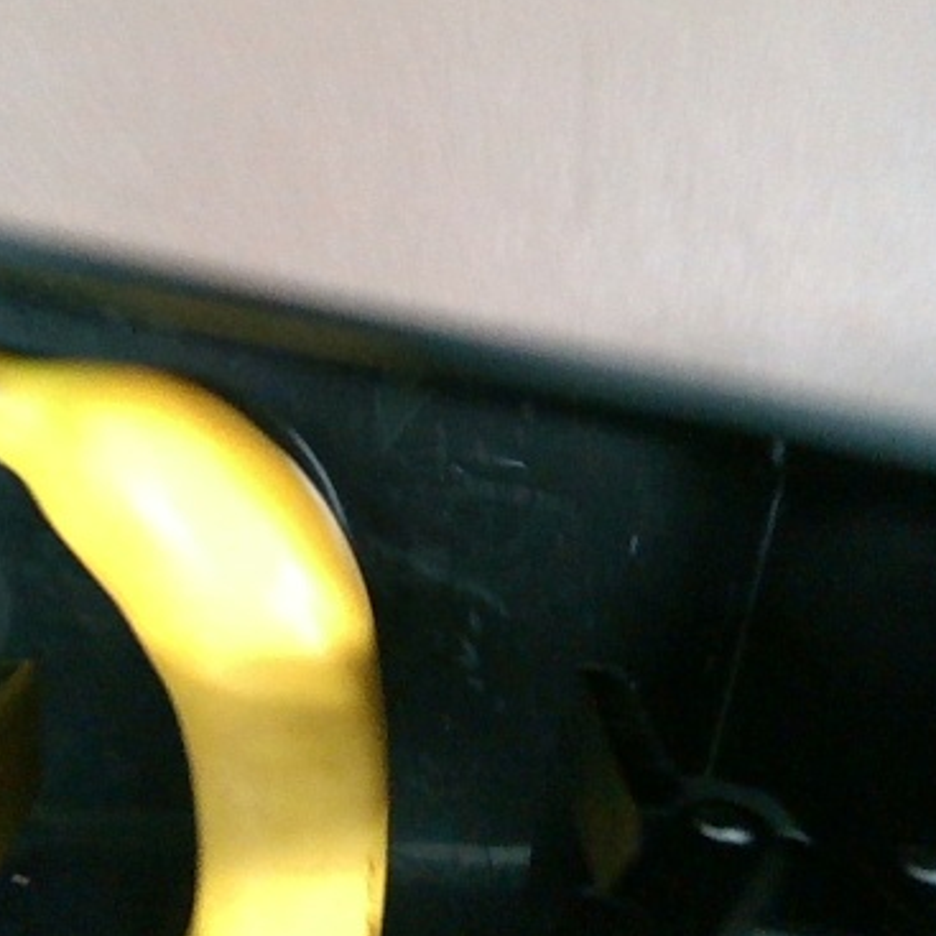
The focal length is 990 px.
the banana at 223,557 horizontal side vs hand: left
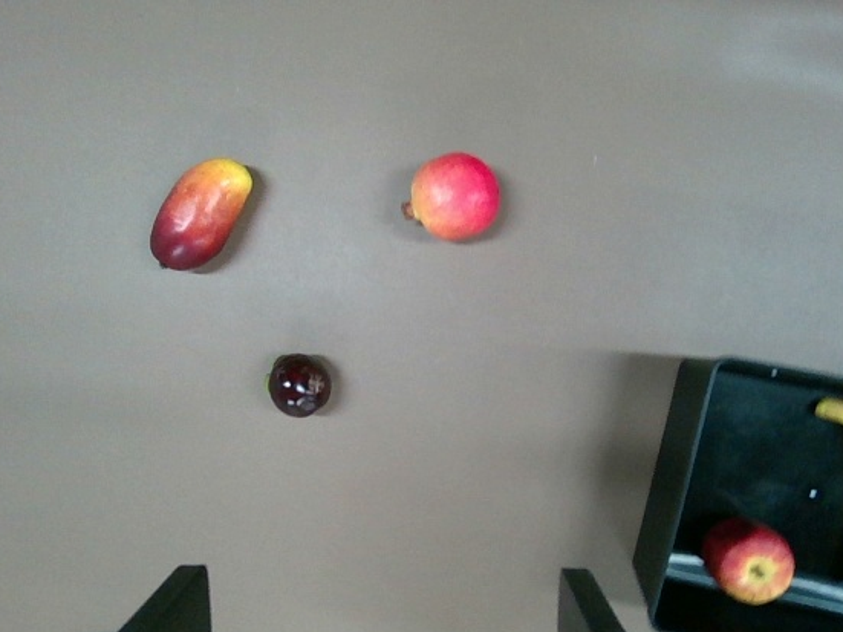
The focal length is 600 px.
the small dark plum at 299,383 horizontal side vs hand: left
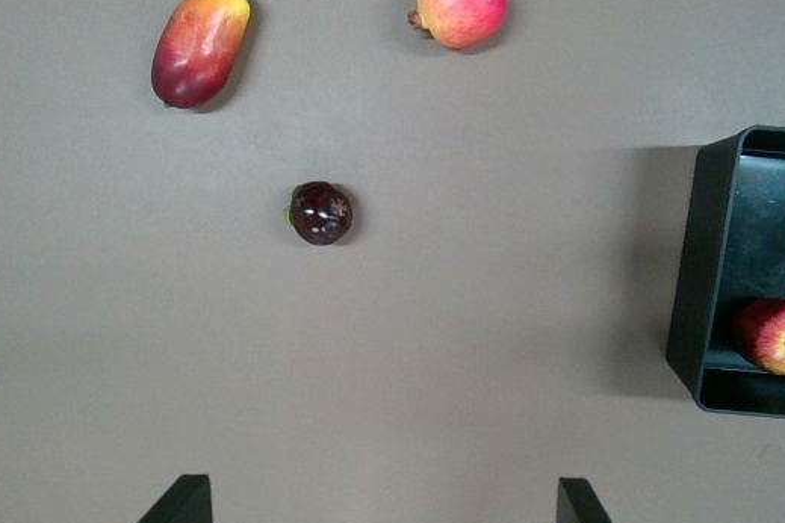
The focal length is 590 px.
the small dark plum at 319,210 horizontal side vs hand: left
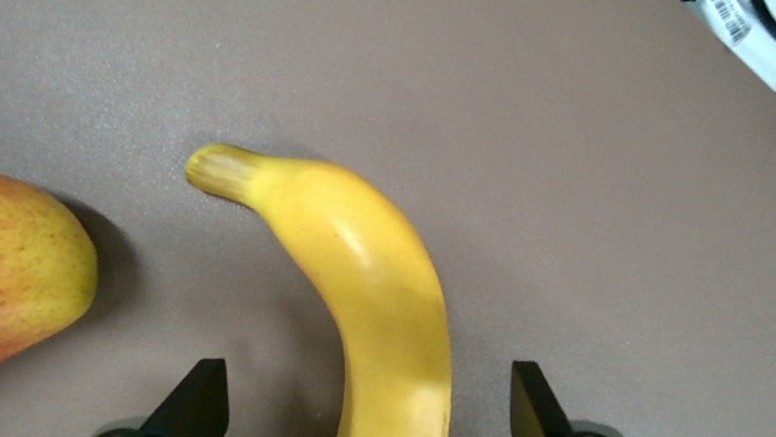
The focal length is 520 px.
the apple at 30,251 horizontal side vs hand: left
